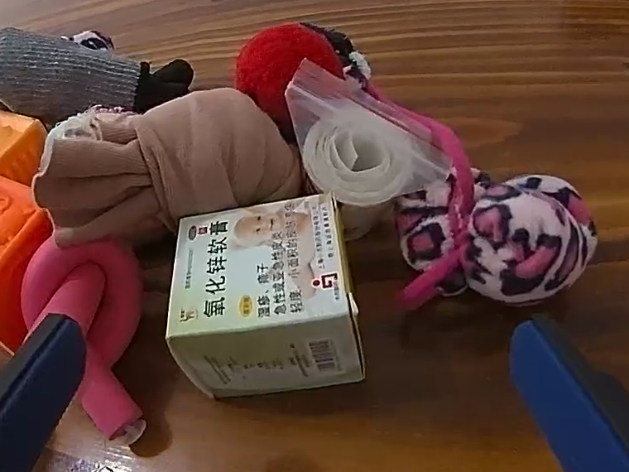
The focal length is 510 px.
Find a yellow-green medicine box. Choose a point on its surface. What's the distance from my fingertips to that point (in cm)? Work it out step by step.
Where the fingertips would meet: pixel (300, 311), depth ~ 12.9 cm
Yellow-green medicine box: pixel (266, 298), depth ~ 13.0 cm
Ahead = object depth - fingertip depth = 13.0 - 12.9 = 0.1 cm
Right of the fingertips ~ -0.9 cm
Down from the fingertips ~ -0.3 cm
Total distance = sqrt(ahead**2 + right**2 + down**2) = sqrt(0.1**2 + (-0.9)**2 + (-0.3)**2) = 1.0 cm
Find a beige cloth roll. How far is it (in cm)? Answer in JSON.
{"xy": [158, 170], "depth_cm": 14.8}
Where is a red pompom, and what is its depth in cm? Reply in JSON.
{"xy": [286, 58], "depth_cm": 16.9}
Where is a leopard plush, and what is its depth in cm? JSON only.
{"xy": [497, 244], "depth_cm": 13.2}
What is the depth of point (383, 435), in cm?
13.6
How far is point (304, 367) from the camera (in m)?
0.14
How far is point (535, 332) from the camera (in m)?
0.10
